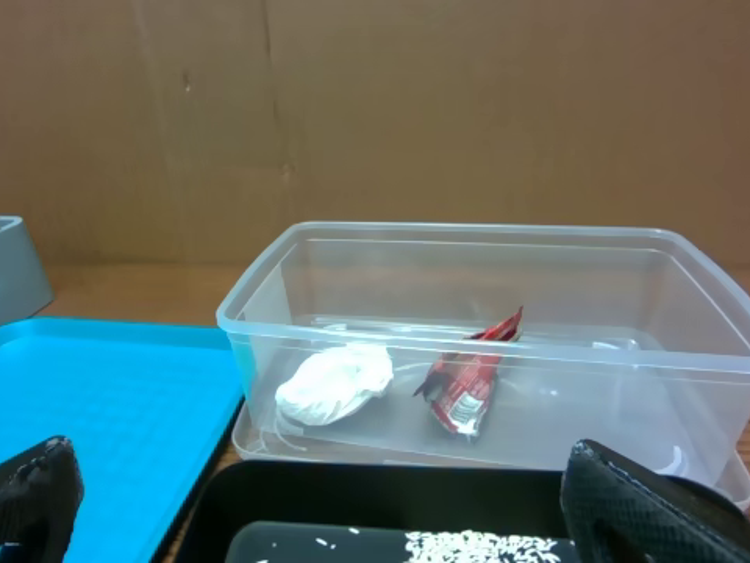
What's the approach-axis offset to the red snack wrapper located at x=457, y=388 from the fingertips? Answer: 17.7 centimeters.
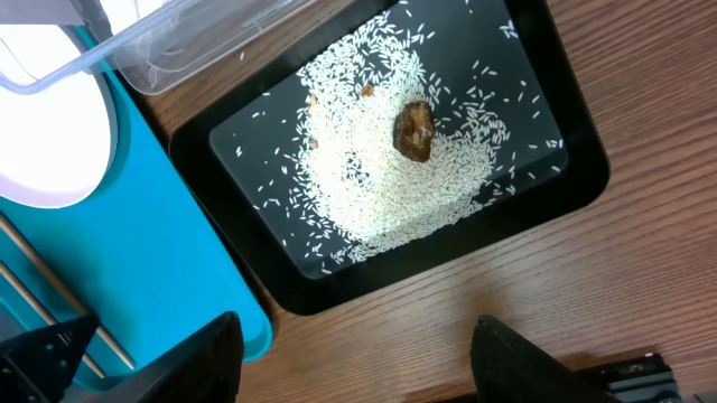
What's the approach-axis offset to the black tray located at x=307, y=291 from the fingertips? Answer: 20.1 centimeters.
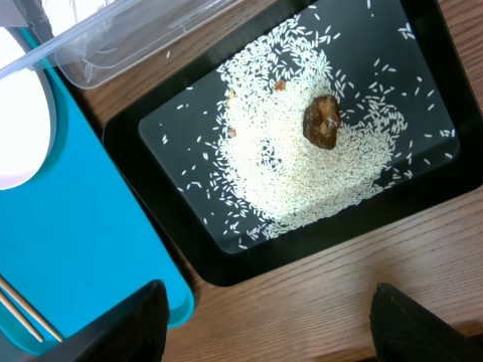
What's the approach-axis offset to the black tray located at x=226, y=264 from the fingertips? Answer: 20.0 centimeters.
